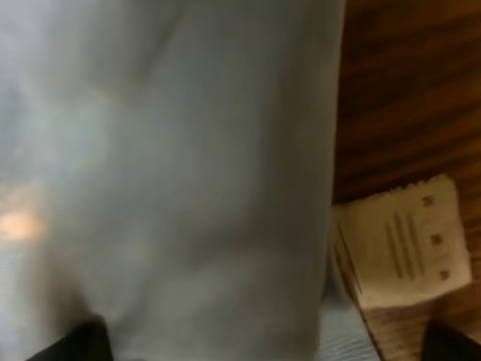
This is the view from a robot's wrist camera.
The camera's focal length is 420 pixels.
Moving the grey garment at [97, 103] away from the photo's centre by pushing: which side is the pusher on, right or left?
Right
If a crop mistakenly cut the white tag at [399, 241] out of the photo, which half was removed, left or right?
Right
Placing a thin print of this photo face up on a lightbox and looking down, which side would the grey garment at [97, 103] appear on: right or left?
Left
